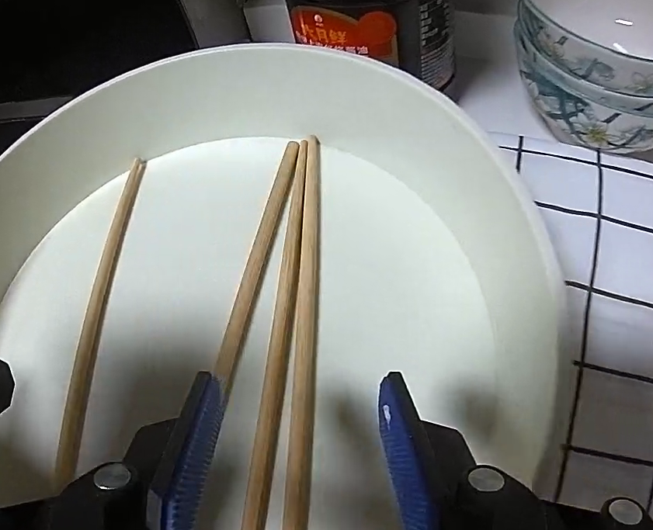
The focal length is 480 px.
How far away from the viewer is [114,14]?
0.916ft

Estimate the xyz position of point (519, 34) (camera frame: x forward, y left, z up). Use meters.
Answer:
(0.227, -0.108, 0.127)

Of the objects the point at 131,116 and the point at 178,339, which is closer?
the point at 178,339

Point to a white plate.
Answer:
[491,230]

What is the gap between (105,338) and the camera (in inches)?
8.19

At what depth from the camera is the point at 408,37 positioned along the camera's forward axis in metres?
0.226

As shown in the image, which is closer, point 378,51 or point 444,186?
point 444,186

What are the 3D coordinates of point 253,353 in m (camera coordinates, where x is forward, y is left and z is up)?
(0.192, 0.030, -0.036)

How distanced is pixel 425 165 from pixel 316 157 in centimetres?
6.1

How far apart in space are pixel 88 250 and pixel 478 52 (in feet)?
0.943

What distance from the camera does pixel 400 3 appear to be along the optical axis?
0.210 metres

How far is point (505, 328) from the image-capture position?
0.166 m

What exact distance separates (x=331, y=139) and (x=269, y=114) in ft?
0.116

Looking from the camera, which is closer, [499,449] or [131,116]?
[499,449]

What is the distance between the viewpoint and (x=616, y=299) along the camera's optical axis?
0.202m

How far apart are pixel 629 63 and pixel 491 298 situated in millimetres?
127

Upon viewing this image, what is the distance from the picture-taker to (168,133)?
0.256 meters

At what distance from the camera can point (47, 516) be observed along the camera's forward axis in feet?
0.212
